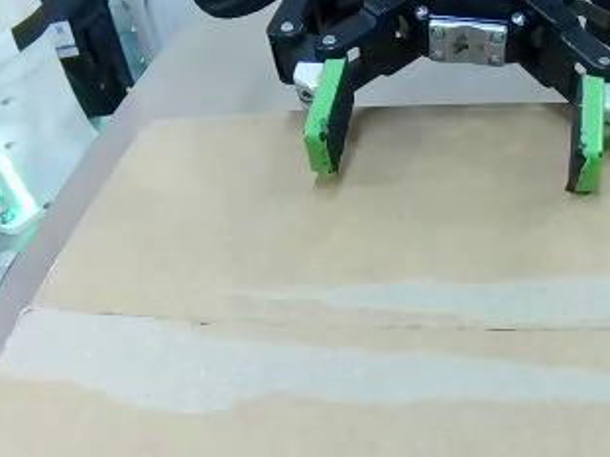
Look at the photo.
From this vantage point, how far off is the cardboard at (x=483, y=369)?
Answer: 16.9 cm.
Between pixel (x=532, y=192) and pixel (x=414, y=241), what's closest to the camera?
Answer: Pixel (x=414, y=241).
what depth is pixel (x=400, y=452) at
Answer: 15.6 cm.
